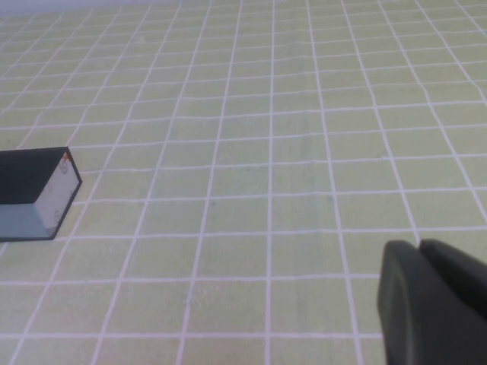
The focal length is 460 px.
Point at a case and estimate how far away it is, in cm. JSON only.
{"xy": [39, 193], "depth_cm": 34.6}
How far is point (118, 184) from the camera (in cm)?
40.8
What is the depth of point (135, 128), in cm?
48.2
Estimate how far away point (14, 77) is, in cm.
61.0
